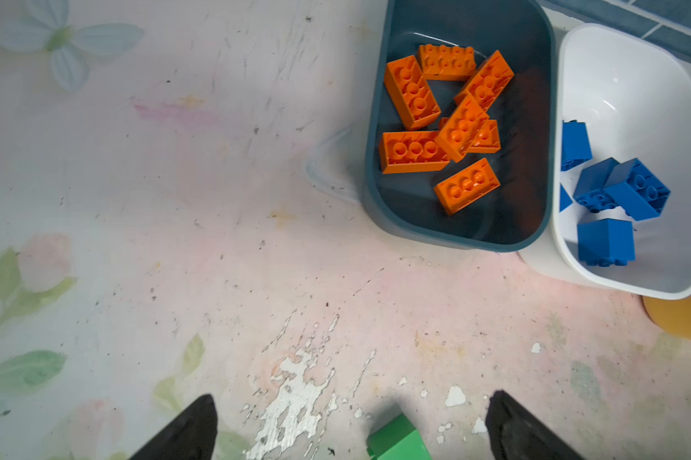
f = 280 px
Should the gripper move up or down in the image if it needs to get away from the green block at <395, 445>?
Up
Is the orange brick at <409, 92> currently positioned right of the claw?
Yes
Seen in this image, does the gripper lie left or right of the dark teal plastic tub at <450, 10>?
Left
